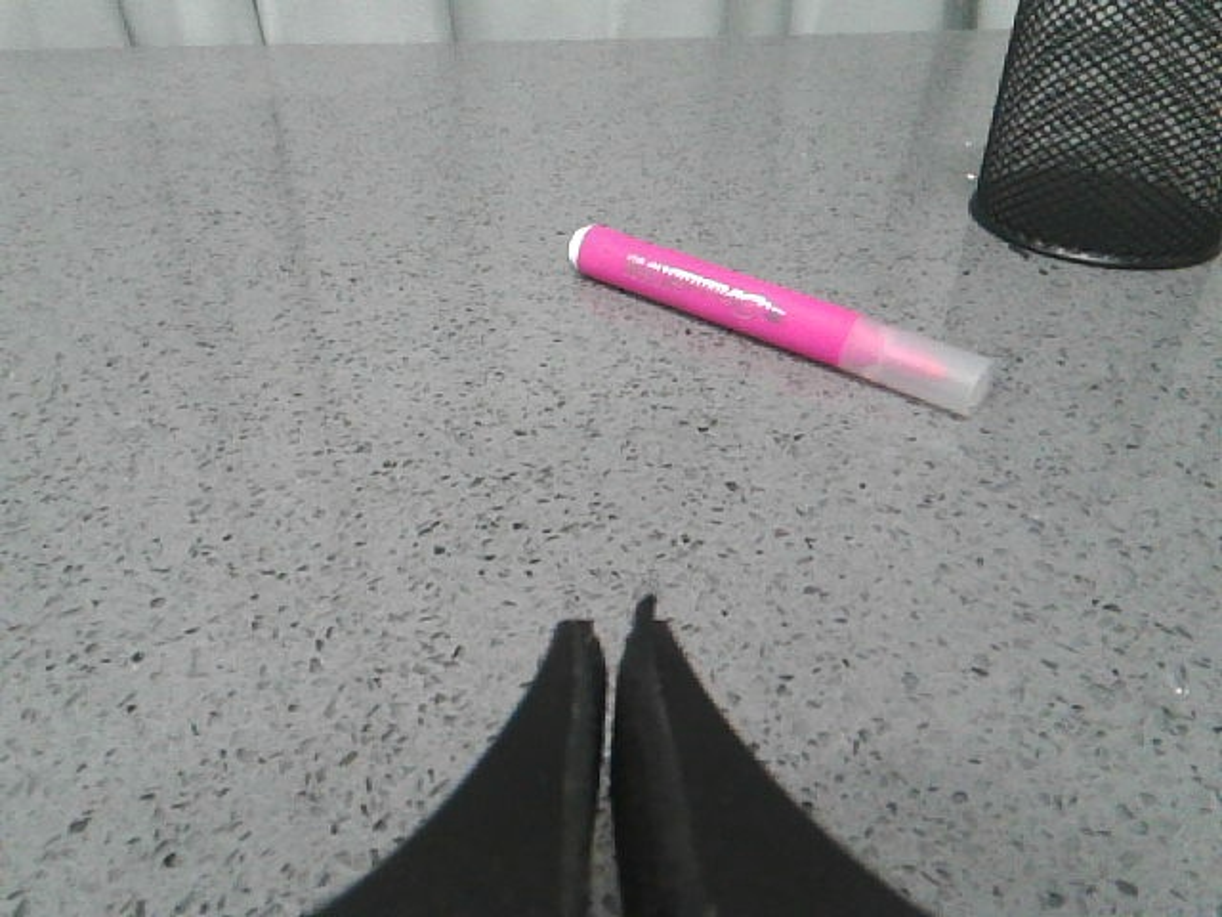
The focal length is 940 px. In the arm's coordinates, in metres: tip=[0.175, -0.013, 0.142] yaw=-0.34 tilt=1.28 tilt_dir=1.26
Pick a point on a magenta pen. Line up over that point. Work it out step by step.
Magenta pen: at (774, 316)
Going straight down, the gripper lands at: (624, 865)
Offset right in the image ~ 0.043 m
Offset up in the image ~ 0.151 m
Image right, in the arm's axes = (cos(yaw), sin(yaw)) = (cos(-0.34), sin(-0.34)) = (0.943, -0.333)
Image up, in the arm's axes = (-sin(yaw), cos(yaw)) = (0.333, 0.943)
Move = offset right * image right + offset up * image up = 0.043 * (0.943, -0.333) + 0.151 * (0.333, 0.943) = (0.091, 0.128) m
New position = tip + move = (0.175, -0.013) + (0.091, 0.128) = (0.266, 0.115) m
Distance to move = sqrt(0.091**2 + 0.128**2) = 0.157 m
Lined up to begin with (within 0.02 m)? 0.157 >= 0.02, so no
